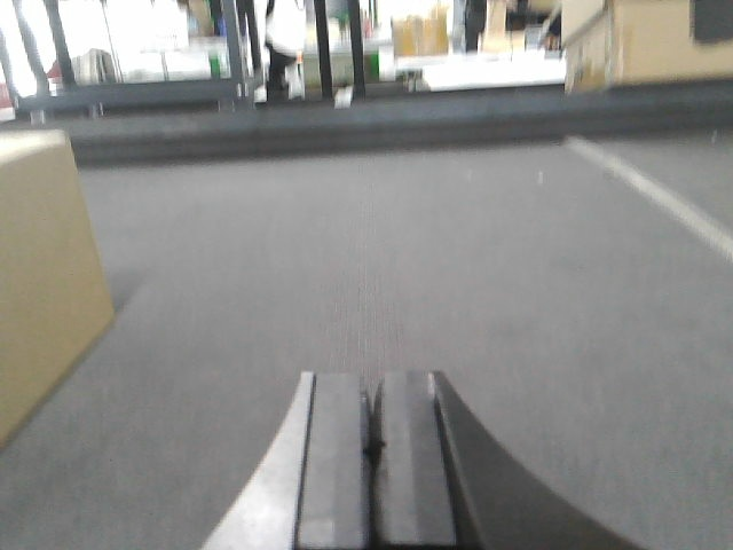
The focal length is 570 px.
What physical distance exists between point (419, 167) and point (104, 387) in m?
0.57

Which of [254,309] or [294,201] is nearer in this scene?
[254,309]

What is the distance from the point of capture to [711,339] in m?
0.38

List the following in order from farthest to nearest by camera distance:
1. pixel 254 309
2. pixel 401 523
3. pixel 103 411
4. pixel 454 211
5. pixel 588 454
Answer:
pixel 454 211
pixel 254 309
pixel 103 411
pixel 588 454
pixel 401 523

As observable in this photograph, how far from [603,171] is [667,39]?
35.0cm

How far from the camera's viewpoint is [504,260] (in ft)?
1.67

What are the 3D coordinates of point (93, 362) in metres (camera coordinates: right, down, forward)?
(-0.190, 0.074, 0.398)

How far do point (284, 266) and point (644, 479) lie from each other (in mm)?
333

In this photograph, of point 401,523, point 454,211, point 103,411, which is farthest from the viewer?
point 454,211

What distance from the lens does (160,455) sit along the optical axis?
0.31 meters

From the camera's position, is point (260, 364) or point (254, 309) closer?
point (260, 364)

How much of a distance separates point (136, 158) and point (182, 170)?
110 mm

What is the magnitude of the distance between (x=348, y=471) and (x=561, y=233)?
53.0cm

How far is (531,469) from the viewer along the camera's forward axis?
29.7 cm

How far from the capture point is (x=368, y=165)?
2.841 feet

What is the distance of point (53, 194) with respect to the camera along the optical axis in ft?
1.33

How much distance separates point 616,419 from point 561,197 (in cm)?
40.6

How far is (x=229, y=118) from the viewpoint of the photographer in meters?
0.99

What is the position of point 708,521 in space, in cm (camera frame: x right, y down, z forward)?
(15.2, 11.8, 25.3)

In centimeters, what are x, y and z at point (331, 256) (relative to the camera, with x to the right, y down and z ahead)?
(-3.2, 0.0, 53.5)

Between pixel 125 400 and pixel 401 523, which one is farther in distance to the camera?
pixel 125 400

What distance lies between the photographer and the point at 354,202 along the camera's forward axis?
68.2 cm

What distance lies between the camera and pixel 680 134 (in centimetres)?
92.6
